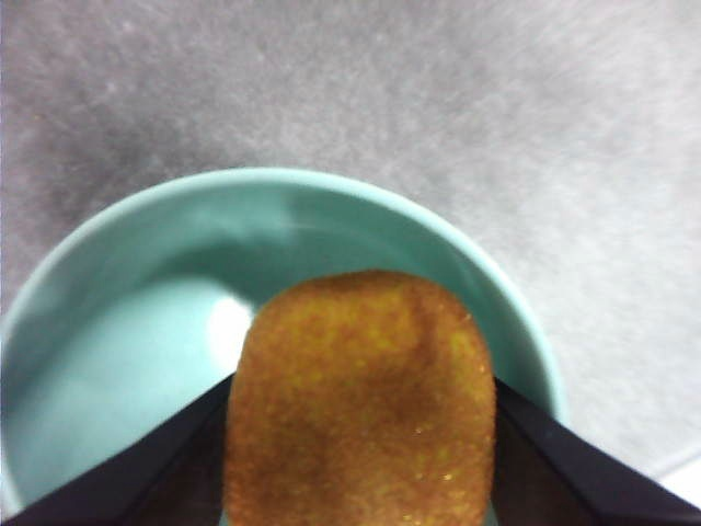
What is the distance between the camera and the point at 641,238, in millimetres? 155
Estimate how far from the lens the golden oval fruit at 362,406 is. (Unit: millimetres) 83
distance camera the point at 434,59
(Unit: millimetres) 140
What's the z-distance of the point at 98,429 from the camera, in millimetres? 126
